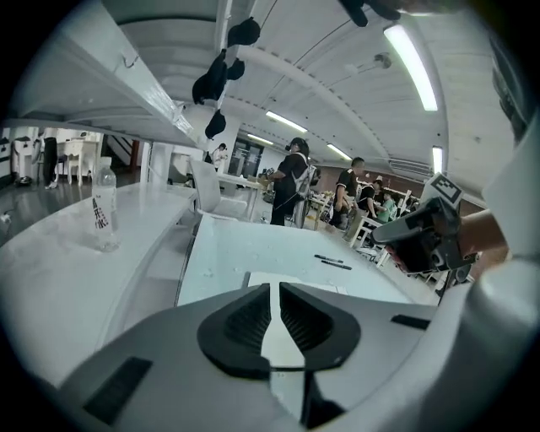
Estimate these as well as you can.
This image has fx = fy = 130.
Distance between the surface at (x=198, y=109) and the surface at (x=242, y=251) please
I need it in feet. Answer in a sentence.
It's about 17.4 feet.
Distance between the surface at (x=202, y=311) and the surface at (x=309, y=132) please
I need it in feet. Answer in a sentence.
It's about 16.8 feet.
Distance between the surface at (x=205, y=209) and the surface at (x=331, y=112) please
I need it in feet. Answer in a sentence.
It's about 11.4 feet.
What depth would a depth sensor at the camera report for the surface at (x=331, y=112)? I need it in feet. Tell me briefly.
7.8 feet, roughly.
